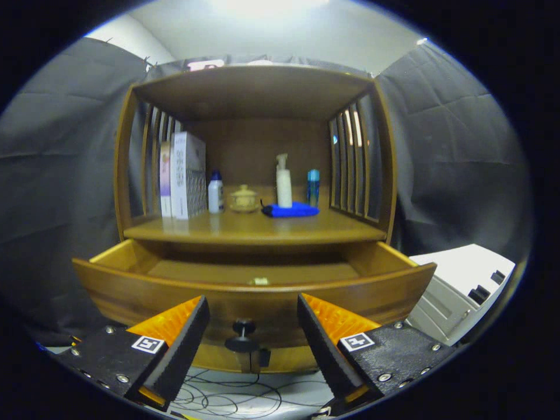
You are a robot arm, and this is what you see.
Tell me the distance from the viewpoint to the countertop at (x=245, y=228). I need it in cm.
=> 37.6 cm
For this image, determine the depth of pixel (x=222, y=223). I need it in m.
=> 0.405 m
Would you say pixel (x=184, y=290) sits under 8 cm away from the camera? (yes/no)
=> No
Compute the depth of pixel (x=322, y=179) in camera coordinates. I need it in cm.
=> 67.0 cm
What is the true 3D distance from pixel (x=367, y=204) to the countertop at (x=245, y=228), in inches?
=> 11.4 in
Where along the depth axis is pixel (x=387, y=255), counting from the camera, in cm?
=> 28.9 cm
